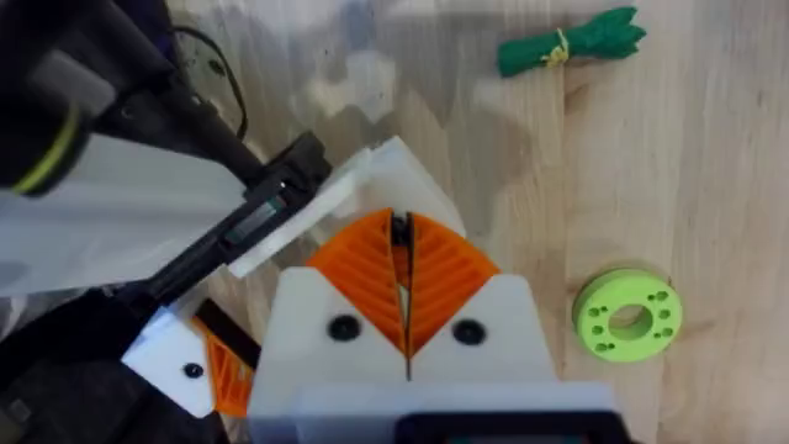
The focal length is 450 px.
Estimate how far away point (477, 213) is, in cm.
38.5
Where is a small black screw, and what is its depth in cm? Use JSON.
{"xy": [343, 328], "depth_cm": 13.6}
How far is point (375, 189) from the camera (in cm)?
18.9
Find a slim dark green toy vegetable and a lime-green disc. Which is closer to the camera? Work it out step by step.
Slim dark green toy vegetable: at (607, 37), depth ≈ 31.1 cm
Lime-green disc: at (625, 287), depth ≈ 38.3 cm
Comparison: 31.1 < 38.3
Answer: slim dark green toy vegetable
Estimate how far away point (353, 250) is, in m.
0.170
